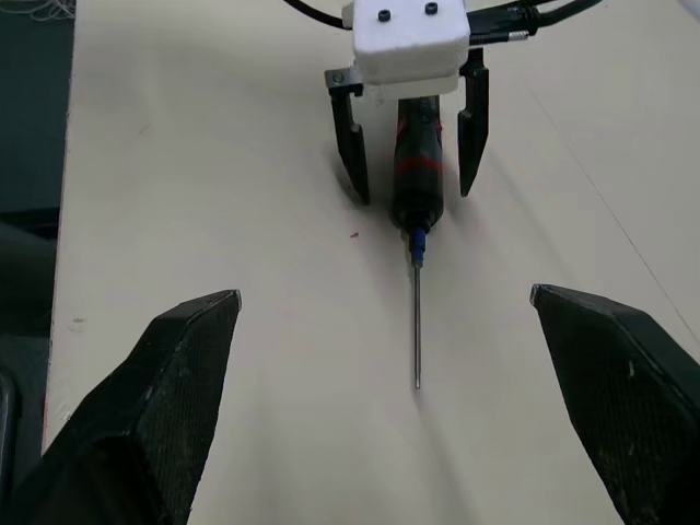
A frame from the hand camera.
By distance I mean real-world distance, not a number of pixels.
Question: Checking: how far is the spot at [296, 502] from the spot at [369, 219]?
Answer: Roughly 0.169 metres in a straight line.

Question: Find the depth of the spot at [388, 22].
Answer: Around 0.175 metres.

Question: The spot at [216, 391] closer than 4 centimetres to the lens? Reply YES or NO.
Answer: NO

